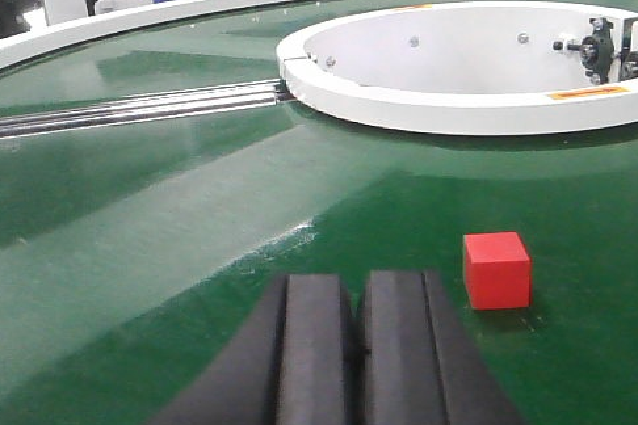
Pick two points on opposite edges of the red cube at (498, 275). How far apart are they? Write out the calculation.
Real size ≈ 4.9 cm
Endpoints: (498, 232), (498, 310)
Size in the image = 310 − 232 = 78 px
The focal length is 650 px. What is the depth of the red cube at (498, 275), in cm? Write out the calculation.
Depth = focal length × real size ÷ size in the image = 650 × 4.9 ÷ 78 = 40.8 cm
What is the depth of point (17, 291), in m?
0.461
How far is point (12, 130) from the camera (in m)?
0.808
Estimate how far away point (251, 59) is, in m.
1.105
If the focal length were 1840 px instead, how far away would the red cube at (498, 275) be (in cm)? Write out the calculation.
Depth = focal length × real size ÷ size in the image = 1840 × 4.9 ÷ 78 = 115.6 cm
